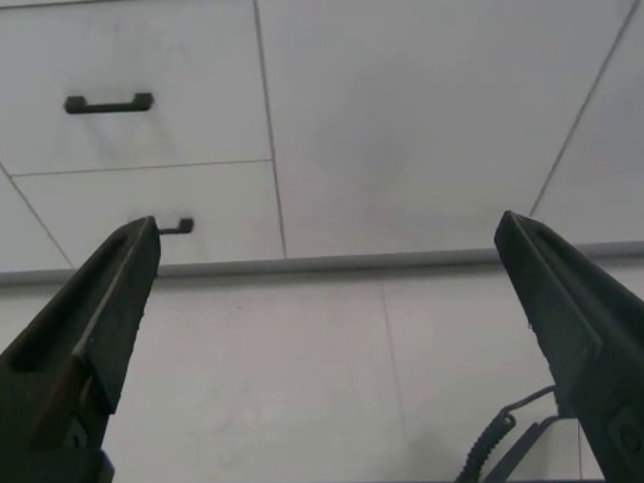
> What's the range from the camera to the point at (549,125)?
I'd say 639 millimetres.
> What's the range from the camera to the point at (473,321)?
I'd say 865 millimetres.
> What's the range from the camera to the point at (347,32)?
I'd say 512 millimetres.
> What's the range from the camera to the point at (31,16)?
I'd say 466 millimetres.
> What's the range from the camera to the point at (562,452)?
I'd say 716 millimetres.
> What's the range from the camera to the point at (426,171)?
I'd say 683 millimetres.
